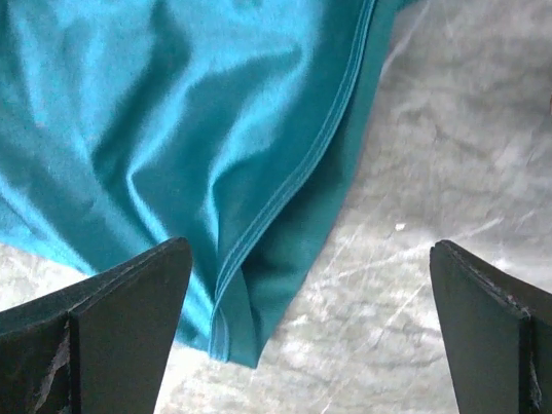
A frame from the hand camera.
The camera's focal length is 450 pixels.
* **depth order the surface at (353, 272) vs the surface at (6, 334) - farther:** the surface at (353, 272)
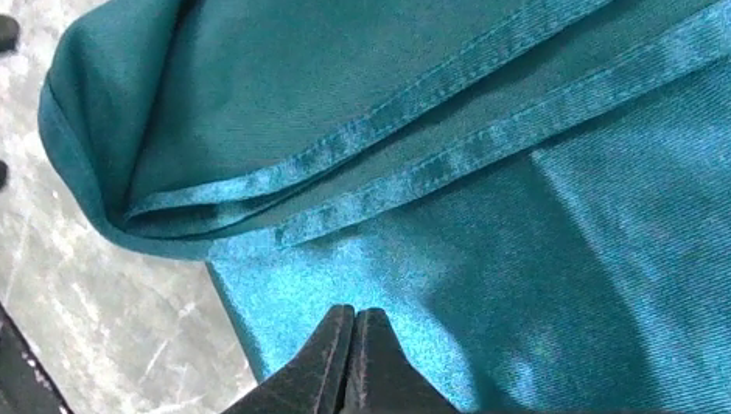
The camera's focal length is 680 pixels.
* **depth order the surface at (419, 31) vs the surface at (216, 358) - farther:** the surface at (216, 358)
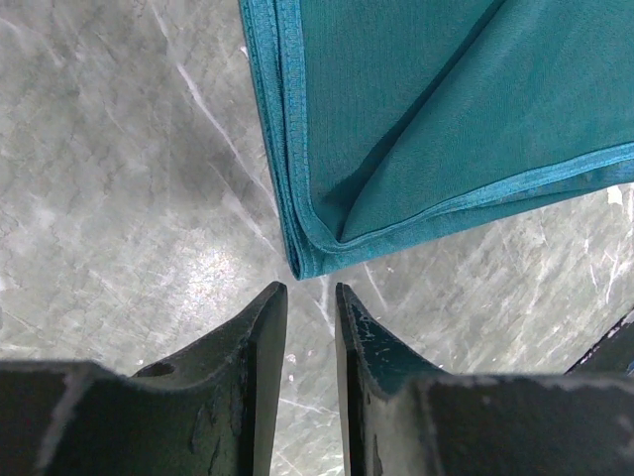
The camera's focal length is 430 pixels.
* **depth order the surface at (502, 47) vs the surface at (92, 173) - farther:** the surface at (502, 47)
